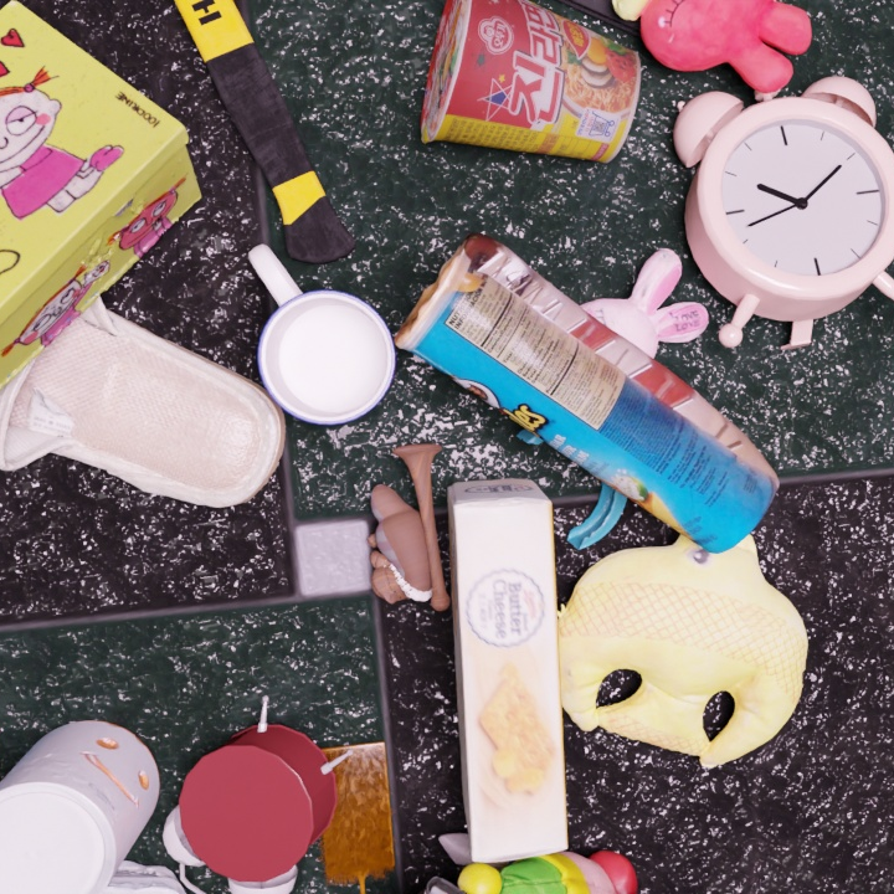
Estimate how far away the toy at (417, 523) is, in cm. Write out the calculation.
Endpoints: (402, 446), (411, 600)
True size ≈ 9.5 cm
Apparent size = √((411 − 402)² + (600 − 446)²) = 154 px
Focal length ≈ 1140 px
Depth = focal length × true size / apparent size = 1140 × 9.5 / 154 = 70.3 cm
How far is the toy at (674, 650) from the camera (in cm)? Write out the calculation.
Endpoints: (557, 648), (808, 648)
True size ≈ 15.9 cm
Apparent size = 808 − 557 = 251 px
Depth = focal length × true size / apparent size = 1140 × 15.9 / 251 = 72.2 cm
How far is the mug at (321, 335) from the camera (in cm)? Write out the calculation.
Endpoints: (253, 248), (364, 414)
True size ≈ 11.7 cm
Apparent size = √((364 − 253)² + (414 − 248)²) = 200 px
Depth = focal length × true size / apparent size = 1140 × 11.7 / 200 = 66.7 cm
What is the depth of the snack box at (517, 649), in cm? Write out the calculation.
Endpoints: (495, 479), (514, 861)
True size ≈ 22.9 cm
Apparent size = √((514 − 495)² + (861 − 479)²) = 382 px
Depth = focal length × true size / apparent size = 1140 × 22.9 / 382 = 68.3 cm
